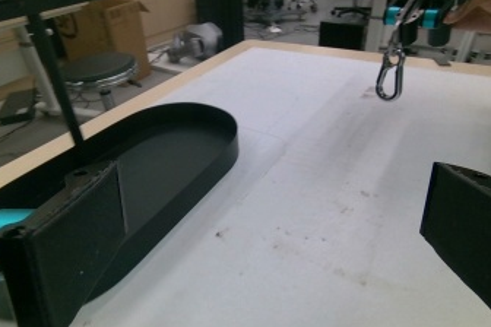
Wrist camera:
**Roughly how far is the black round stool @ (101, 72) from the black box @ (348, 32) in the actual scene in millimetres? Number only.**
1640

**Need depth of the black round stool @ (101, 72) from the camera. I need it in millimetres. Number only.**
1191

